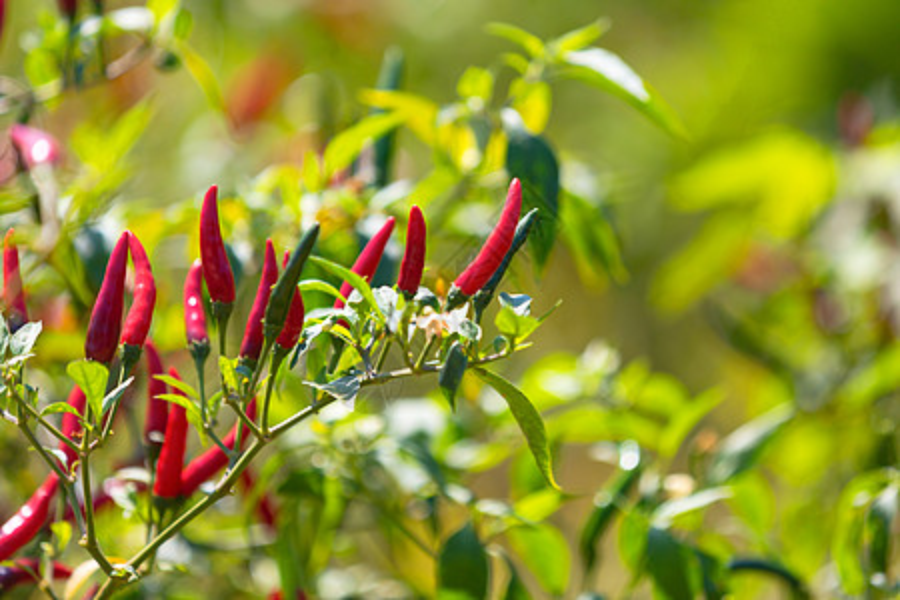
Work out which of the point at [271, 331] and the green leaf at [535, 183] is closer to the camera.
It looks like the point at [271, 331] is nearer.
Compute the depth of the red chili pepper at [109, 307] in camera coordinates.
24.1 in, roughly.
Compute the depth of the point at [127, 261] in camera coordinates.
24.5 in or so.
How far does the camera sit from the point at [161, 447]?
Its depth is about 26.4 in.
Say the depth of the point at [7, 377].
Looks like 23.2 in.
